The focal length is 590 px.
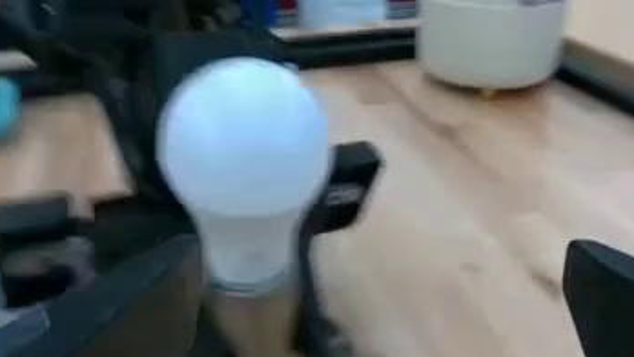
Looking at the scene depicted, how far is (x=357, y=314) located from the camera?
306 millimetres

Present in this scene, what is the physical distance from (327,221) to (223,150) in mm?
153

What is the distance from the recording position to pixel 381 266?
337 millimetres

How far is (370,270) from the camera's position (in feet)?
1.099

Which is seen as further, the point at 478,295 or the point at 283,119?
the point at 478,295

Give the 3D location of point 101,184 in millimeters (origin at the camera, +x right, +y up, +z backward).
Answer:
(-154, -4, -421)

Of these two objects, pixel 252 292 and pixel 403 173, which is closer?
pixel 252 292

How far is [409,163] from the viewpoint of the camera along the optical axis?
0.442m

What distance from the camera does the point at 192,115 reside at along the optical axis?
0.610ft

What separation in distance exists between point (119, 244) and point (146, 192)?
25 mm

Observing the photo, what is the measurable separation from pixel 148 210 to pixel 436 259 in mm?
169

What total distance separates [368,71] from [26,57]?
340mm

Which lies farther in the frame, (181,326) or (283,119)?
(283,119)

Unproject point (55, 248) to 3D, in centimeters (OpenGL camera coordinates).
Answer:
(-10.6, -2.8, -24.0)

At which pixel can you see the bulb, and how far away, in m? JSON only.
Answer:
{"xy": [243, 163], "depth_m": 0.182}

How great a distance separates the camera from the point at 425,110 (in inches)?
20.71

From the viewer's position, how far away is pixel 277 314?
0.729ft

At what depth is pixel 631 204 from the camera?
0.379m
